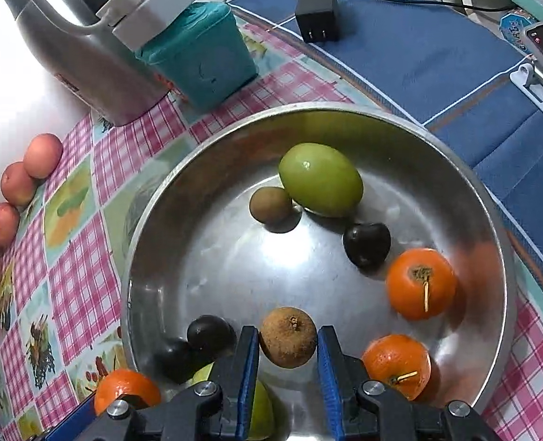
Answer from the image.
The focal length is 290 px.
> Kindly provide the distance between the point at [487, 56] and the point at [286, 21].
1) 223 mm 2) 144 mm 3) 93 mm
1
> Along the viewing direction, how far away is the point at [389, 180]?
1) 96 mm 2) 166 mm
2
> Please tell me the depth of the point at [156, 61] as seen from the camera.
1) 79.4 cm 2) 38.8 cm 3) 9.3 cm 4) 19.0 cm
4
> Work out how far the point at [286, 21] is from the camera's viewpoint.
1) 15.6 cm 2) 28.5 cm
2
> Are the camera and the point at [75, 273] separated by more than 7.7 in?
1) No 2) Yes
2
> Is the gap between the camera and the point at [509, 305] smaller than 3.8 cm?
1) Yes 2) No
2
